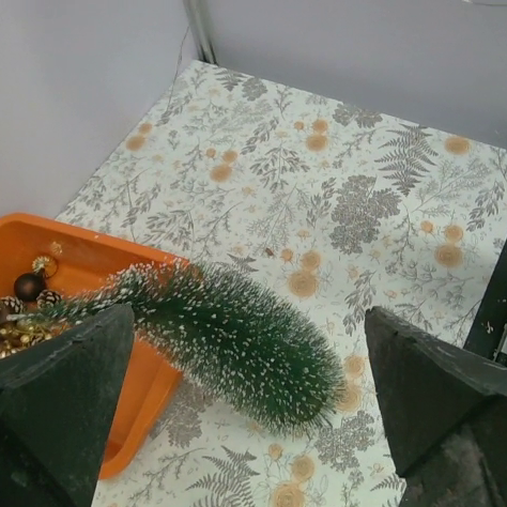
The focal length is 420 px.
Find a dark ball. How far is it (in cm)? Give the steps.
Position in the image: (30, 283)
Opposite edges: (29, 273), (29, 301)
Span in the image = 301 - 273 = 28 px
Real span ≈ 4.4 cm
Depth = focal length × real span / span in the image = 420 × 4.4 / 28 = 66.0 cm
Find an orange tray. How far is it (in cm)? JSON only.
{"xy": [90, 256], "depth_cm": 64.4}
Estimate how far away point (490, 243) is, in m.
0.618
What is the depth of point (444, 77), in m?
0.691
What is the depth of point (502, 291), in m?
0.590
